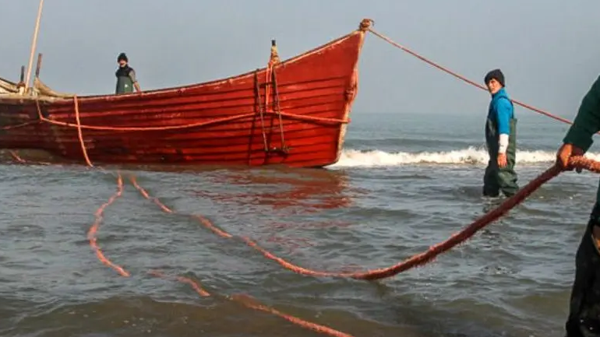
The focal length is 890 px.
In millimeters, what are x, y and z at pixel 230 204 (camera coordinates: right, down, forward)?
(-826, 427, 10689)

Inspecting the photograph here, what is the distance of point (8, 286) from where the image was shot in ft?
19.2

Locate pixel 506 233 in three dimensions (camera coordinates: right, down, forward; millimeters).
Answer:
(2051, 644, 8762)

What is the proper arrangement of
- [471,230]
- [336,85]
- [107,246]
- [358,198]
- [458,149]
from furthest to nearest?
[458,149], [336,85], [358,198], [107,246], [471,230]

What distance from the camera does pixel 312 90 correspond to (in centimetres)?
1508

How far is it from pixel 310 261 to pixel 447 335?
230cm

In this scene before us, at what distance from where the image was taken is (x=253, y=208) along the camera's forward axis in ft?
34.0

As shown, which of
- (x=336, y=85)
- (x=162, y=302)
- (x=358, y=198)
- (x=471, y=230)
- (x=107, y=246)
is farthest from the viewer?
(x=336, y=85)

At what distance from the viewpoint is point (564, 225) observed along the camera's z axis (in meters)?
9.40

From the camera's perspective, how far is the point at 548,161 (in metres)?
22.8

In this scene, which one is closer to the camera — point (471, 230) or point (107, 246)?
point (471, 230)

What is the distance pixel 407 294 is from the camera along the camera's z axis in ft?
20.1

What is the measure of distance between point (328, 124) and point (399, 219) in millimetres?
5647

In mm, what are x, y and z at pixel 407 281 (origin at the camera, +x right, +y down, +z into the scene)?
(788, 832, 6522)

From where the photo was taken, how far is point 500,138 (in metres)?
10.3

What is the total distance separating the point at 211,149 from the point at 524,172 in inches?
280

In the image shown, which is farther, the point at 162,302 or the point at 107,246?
the point at 107,246

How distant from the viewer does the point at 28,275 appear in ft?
20.6

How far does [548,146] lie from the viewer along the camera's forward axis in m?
30.4

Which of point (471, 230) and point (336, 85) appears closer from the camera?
point (471, 230)

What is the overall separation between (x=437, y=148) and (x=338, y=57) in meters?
15.2

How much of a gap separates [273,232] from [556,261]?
2.77 meters

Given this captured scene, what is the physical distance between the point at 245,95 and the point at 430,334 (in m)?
10.3
